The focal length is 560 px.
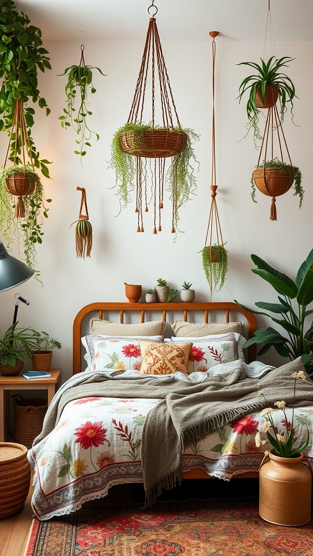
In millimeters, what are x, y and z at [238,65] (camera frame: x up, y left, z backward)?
(1829, -708, -4789)

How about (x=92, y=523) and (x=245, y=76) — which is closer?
(x=92, y=523)

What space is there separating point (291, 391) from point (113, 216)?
2.19m

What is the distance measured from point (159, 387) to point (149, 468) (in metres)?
0.69

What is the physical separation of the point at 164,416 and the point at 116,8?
2.99 metres

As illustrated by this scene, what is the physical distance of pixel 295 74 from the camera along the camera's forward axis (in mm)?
4762

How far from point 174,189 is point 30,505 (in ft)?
7.22

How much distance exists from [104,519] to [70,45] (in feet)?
12.2

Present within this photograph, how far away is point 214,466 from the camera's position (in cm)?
300

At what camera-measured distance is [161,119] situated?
4.74m

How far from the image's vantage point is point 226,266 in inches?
182

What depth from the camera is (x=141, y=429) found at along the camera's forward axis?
2977mm

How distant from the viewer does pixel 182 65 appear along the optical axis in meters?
4.73

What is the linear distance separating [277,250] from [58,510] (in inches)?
114

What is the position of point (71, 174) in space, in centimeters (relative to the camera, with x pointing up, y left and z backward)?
(88, 72, -472)

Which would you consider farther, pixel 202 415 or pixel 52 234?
pixel 52 234

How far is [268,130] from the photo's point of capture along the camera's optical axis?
188 inches

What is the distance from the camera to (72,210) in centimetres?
473

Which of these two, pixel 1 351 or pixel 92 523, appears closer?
pixel 92 523

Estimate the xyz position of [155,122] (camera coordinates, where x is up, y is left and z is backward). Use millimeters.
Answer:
(1322, 12, -4746)

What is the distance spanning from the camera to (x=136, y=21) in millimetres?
4355
